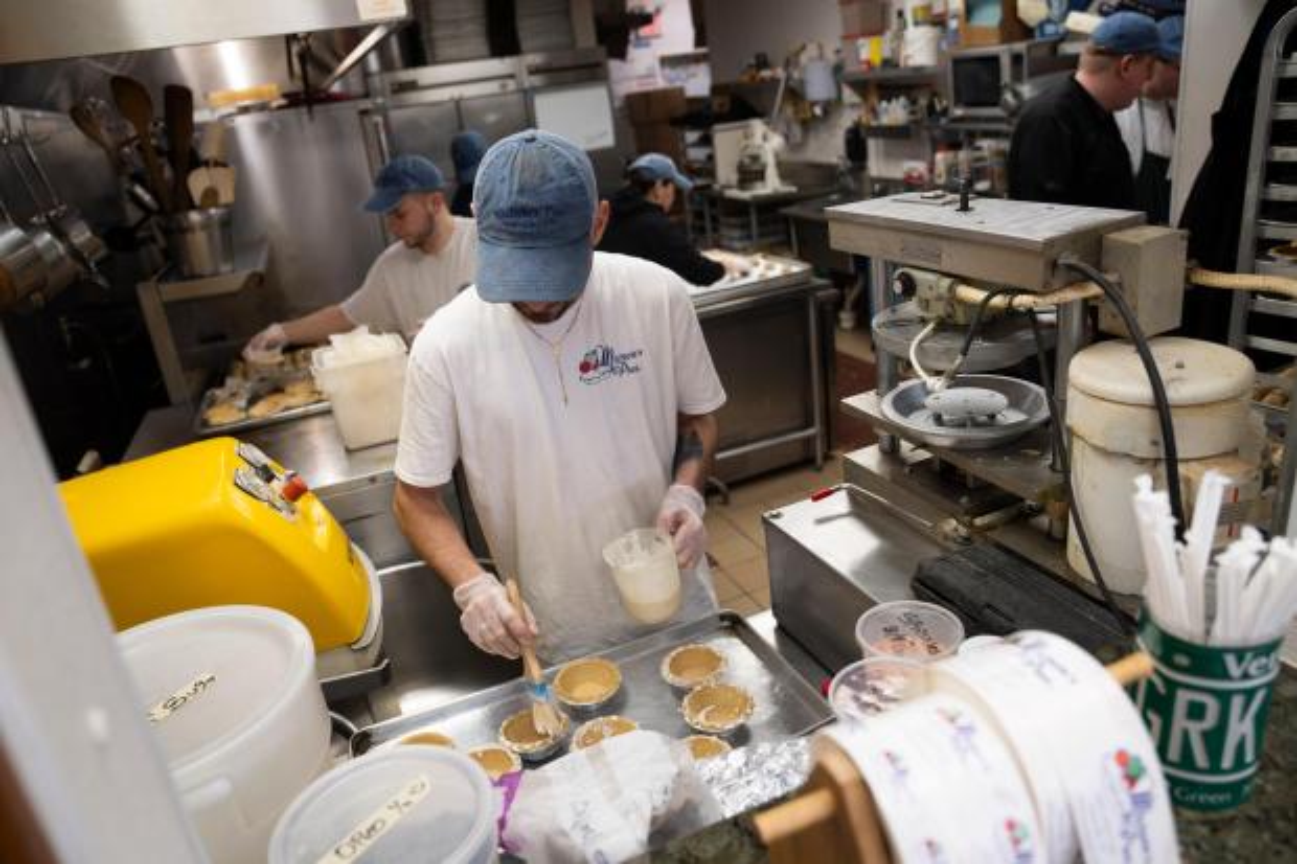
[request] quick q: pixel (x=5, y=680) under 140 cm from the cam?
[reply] yes
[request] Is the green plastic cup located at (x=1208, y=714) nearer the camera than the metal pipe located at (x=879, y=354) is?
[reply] yes
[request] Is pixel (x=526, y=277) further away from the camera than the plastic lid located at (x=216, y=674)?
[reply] yes
